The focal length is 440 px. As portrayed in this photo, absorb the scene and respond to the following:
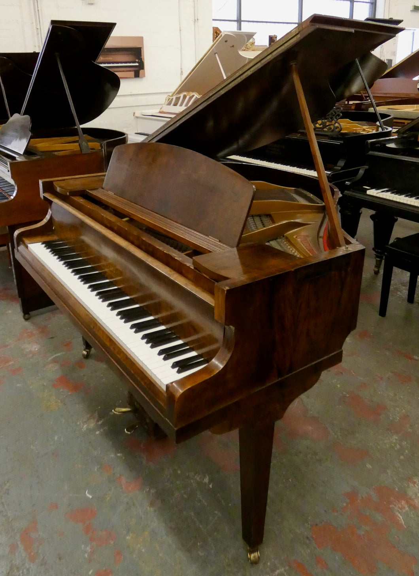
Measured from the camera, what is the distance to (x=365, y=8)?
9.68 meters

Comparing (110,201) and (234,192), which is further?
(110,201)

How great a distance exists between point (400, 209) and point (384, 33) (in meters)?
1.51

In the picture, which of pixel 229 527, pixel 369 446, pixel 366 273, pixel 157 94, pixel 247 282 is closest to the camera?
pixel 247 282

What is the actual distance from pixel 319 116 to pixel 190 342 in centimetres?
172

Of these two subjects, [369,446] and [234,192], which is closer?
[234,192]

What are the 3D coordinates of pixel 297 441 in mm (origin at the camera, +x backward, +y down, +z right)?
(-2031, 712, 407)

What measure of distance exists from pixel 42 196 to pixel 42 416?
1121 mm

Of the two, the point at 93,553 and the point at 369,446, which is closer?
the point at 93,553

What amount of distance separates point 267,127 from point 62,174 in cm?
153

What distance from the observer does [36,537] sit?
1.60 metres

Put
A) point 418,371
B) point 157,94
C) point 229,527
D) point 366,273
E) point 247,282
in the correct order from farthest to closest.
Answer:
point 157,94 → point 366,273 → point 418,371 → point 229,527 → point 247,282

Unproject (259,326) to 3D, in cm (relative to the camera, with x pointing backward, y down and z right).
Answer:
(-115, 10, 13)

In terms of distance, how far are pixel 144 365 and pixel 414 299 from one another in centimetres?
266

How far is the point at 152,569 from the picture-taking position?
1.49m

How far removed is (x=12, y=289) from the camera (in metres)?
3.41

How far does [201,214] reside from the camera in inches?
58.3

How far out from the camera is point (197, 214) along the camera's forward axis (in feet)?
4.91

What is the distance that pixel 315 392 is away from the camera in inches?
92.2

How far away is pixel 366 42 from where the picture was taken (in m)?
1.57

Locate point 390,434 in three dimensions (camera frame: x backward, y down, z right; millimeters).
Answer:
(-2062, 690, 854)

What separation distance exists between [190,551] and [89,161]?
2.55 meters

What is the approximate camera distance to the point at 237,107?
1841mm
